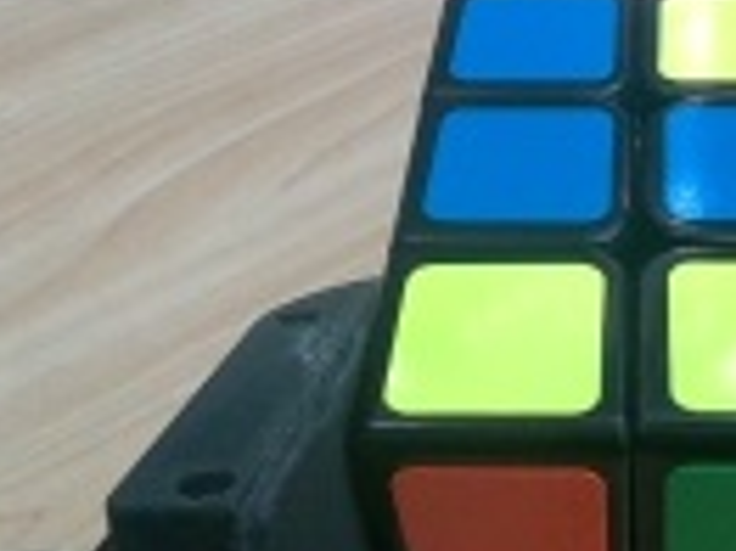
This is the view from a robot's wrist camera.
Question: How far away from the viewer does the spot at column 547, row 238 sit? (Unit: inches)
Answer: Estimated at 3.3 in.

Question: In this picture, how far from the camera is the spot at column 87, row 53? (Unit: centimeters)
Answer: Roughly 34.7 cm.

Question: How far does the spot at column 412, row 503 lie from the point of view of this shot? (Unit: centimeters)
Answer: It's roughly 7.8 cm from the lens.

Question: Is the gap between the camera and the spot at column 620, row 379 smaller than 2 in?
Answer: no

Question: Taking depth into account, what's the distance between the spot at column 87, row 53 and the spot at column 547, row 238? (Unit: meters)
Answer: 0.281 m or so.

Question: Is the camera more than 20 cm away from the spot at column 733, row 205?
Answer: no

